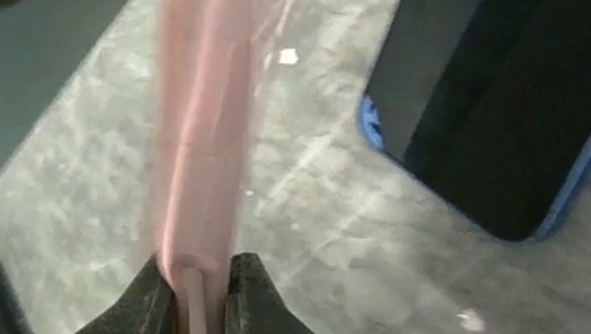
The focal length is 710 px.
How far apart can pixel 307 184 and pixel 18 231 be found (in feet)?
0.97

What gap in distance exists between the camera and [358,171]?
0.23m

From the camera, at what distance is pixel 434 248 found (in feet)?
0.67

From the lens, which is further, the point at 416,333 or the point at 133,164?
the point at 133,164

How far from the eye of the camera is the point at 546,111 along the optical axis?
0.561 ft

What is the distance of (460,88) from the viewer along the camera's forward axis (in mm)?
190

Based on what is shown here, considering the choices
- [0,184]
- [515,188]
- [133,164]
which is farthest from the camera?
[0,184]

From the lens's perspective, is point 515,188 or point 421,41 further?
point 421,41

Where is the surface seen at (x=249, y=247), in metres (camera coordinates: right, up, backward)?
(-0.018, -0.031, -0.269)

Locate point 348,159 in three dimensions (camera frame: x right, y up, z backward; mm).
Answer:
(16, 2, -230)

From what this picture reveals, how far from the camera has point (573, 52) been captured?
166 millimetres

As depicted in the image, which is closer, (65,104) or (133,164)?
(133,164)

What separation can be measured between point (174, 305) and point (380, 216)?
0.12 m

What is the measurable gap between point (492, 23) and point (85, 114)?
25.9 centimetres

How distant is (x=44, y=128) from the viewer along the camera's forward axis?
42.6 cm

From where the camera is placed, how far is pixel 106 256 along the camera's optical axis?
0.36 metres

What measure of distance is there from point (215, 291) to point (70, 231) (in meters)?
0.30

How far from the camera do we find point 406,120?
0.20 meters

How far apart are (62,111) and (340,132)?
0.23 m

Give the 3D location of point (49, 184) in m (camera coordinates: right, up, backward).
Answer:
(-0.151, -0.010, -0.420)

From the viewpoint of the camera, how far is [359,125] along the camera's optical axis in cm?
22.7

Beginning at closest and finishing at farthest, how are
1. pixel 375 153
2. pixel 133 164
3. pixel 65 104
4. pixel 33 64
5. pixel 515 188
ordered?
pixel 33 64, pixel 515 188, pixel 375 153, pixel 133 164, pixel 65 104
